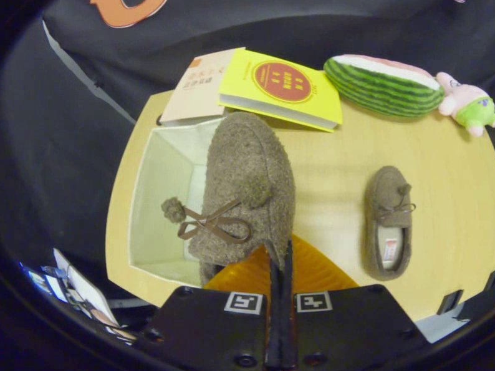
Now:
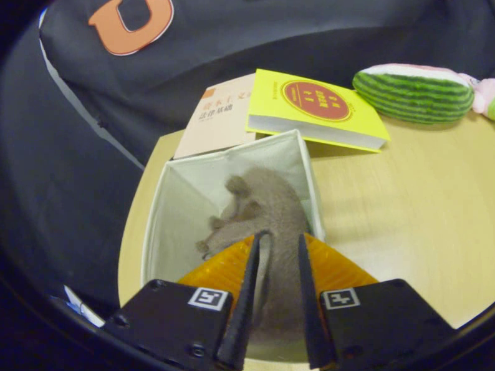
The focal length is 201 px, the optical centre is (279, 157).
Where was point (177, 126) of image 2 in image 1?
[168, 87]
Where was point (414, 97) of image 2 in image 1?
[373, 90]
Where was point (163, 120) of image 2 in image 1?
[155, 81]
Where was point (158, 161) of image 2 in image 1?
[148, 118]
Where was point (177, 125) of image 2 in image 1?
[168, 85]
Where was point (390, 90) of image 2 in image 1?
[351, 81]
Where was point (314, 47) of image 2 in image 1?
[299, 28]
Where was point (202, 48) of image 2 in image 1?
[194, 22]
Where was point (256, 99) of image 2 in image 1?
[227, 78]
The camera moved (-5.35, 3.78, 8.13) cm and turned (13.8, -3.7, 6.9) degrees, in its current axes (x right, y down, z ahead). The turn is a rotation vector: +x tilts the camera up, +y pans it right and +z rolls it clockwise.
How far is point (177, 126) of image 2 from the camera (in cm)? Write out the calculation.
In image 1: (168, 87)
Lens distortion: too large to triangulate
Depth: about 68.7 cm
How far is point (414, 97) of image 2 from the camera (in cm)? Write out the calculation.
In image 1: (373, 90)
Lens distortion: too large to triangulate
Depth: about 30.8 cm
